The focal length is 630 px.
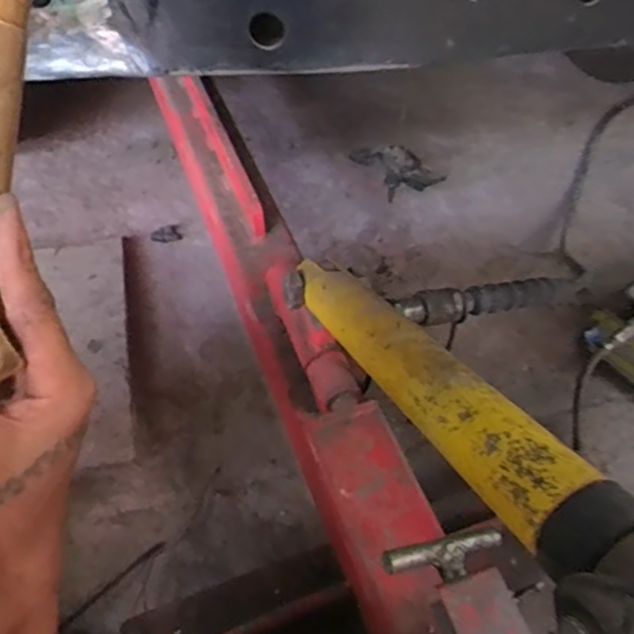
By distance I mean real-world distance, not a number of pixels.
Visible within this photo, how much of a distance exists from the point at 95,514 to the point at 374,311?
0.53m

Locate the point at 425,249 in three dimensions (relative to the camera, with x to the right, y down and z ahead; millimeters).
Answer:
(196, -121, 1127)

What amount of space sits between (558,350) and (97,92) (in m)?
1.12

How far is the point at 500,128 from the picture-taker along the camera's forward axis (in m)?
1.36

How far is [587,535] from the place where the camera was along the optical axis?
29.7 centimetres

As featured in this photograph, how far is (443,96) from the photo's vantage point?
1.42 metres

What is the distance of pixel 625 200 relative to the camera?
1.22 meters

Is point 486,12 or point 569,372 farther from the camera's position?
point 569,372

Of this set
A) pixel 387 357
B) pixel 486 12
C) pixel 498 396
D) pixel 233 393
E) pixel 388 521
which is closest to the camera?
pixel 486 12

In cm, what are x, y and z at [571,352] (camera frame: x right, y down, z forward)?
(39.3, 5.5, 96.8)

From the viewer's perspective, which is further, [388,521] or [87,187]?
[87,187]

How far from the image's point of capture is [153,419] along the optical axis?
0.91 m

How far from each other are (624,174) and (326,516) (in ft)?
3.28

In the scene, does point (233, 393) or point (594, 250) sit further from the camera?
point (594, 250)

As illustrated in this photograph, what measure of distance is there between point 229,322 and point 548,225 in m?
0.62

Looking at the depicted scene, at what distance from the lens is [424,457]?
33.97 inches

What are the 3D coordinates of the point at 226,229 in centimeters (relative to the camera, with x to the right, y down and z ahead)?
(-12.6, -12.2, 87.9)

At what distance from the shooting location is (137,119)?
4.426ft

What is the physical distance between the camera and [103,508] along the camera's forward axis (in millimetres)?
822

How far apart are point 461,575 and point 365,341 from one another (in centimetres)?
19.0

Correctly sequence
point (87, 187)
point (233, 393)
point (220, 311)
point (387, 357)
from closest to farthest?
point (387, 357)
point (233, 393)
point (220, 311)
point (87, 187)

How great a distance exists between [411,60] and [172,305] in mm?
737

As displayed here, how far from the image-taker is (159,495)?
0.82m
